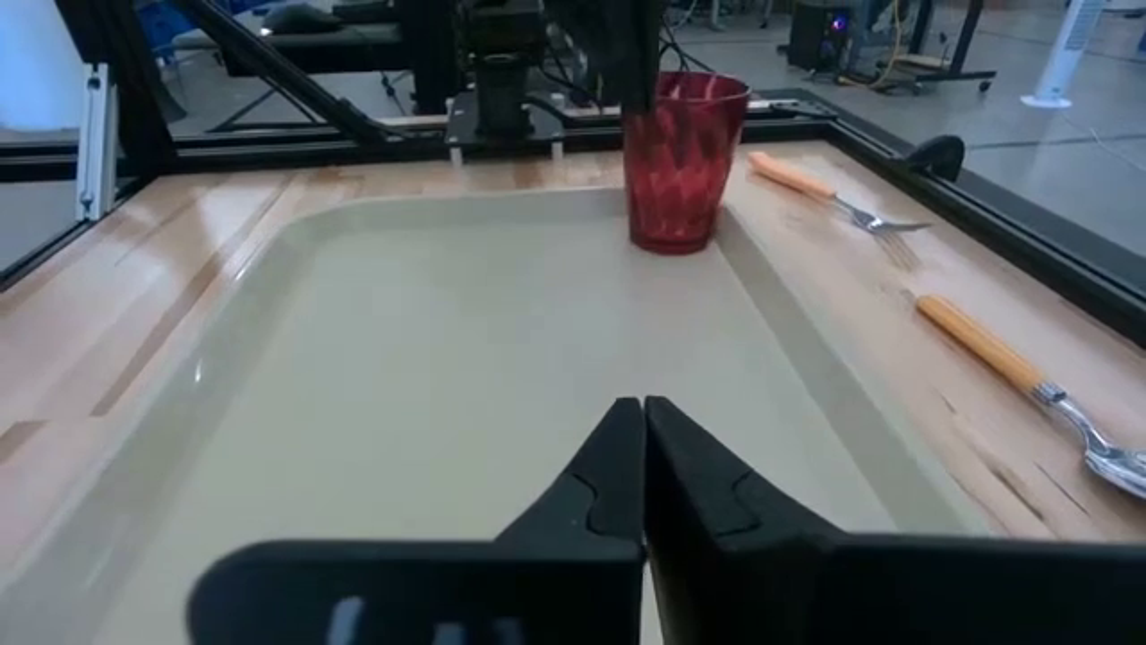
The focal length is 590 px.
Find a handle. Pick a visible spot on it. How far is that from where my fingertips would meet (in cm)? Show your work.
Where the fingertips would meet: at (632, 427), depth ≈ 10.9 cm
Handle: at (980, 341), depth ≈ 33.2 cm
Ahead = object depth - fingertip depth = 33.2 - 10.9 = 22.3 cm
Right of the fingertips ≈ 22.0 cm
Down from the fingertips ≈ -1.1 cm
Distance = √(ahead² + right² + down²) = √(22.3² + 22.0² + (-1.1)²) = 31.3 cm
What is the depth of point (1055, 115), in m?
3.17
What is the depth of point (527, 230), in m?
0.48
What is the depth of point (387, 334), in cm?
36.7
